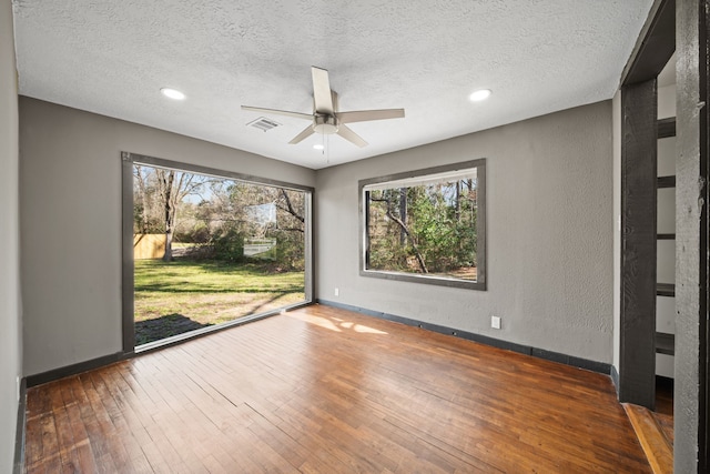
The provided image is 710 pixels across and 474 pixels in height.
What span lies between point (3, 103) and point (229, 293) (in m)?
3.90

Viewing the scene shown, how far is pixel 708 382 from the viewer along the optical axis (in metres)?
0.75

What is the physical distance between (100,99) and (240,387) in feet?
8.86

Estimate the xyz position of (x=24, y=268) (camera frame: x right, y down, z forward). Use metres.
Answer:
(-2.70, 0.25, 2.20)

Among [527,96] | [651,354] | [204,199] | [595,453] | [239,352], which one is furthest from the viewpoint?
[204,199]

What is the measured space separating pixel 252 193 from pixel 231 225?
66 cm

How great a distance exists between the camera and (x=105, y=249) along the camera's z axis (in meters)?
2.60

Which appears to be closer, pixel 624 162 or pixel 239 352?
pixel 624 162

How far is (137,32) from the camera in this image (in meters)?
1.56

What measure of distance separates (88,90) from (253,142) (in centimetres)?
151

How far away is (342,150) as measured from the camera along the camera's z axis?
12.2ft

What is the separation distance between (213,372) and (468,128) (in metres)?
3.57

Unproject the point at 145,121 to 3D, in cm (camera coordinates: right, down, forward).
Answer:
(-214, -118, 275)

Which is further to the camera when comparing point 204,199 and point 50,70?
point 204,199

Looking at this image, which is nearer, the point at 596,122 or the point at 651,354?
the point at 651,354

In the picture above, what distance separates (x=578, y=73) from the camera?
1969mm

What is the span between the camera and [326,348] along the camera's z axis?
2934 mm

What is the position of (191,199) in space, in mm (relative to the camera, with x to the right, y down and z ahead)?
(-2547, -587, 4188)

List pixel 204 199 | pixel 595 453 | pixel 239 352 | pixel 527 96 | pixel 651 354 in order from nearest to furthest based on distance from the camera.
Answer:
pixel 595 453
pixel 651 354
pixel 527 96
pixel 239 352
pixel 204 199

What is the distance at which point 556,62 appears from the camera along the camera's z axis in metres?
1.85

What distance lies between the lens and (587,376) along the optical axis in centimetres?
232

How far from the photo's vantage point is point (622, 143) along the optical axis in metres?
1.89

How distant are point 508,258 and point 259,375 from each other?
2.73 metres
